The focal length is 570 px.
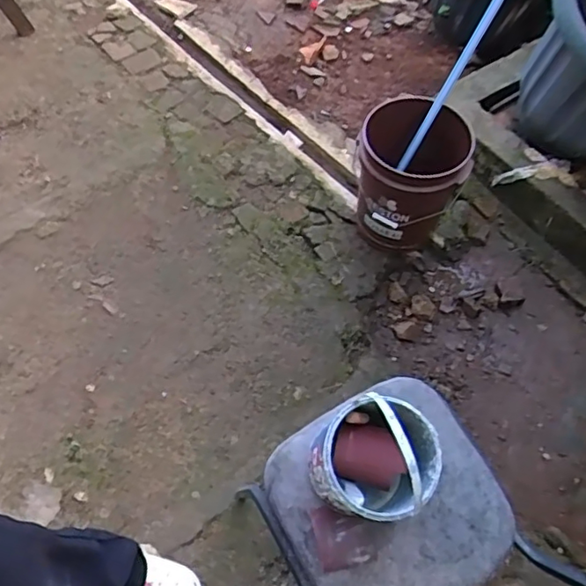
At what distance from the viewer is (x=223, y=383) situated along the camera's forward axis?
158.4cm

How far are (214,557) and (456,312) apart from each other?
0.962 m

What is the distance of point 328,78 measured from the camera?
221.4 centimetres

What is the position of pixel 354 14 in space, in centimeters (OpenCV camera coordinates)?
(25.6, -116.8, 238.3)

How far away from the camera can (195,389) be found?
5.170 feet

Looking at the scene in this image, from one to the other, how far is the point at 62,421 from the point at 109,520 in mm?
303

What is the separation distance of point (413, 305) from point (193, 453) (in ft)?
2.560

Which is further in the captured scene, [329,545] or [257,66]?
[257,66]

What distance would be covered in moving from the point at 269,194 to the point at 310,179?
0.155m

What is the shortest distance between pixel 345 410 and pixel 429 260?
999mm

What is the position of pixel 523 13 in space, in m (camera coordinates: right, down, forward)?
(0.911, -1.102, 2.241)

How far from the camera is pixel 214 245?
178.8 cm

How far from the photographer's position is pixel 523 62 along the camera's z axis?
76.58 inches

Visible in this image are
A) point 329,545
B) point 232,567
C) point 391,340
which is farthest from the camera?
point 391,340

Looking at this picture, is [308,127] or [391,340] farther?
[308,127]

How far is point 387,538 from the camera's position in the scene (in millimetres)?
1016

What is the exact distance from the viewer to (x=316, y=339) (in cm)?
163.7

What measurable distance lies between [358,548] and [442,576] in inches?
6.13

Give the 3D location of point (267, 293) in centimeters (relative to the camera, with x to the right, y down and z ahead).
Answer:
(-7.5, 0.1, 170.2)

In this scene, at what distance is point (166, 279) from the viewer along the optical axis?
1730 mm

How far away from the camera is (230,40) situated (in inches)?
89.28

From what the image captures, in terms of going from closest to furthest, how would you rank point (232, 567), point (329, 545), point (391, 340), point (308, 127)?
point (329, 545) < point (232, 567) < point (391, 340) < point (308, 127)

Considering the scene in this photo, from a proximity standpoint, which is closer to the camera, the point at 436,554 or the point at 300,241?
the point at 436,554
